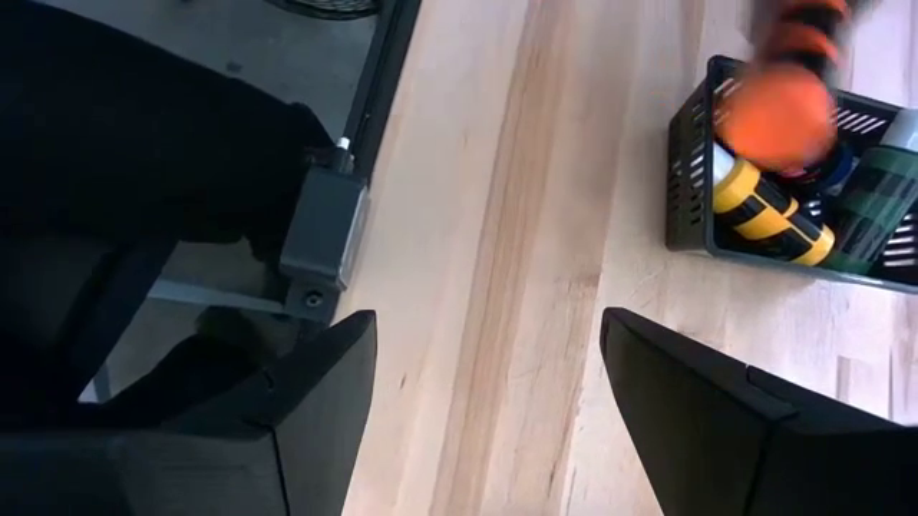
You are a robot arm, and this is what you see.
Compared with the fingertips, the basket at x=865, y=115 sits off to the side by 230 millimetres to the right.
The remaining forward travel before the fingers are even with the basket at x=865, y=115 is 190 millimetres.
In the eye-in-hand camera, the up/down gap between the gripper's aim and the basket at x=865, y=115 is 38 millimetres up.
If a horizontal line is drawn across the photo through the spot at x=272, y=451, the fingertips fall above it.
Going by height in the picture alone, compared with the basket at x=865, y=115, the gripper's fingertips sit lower.
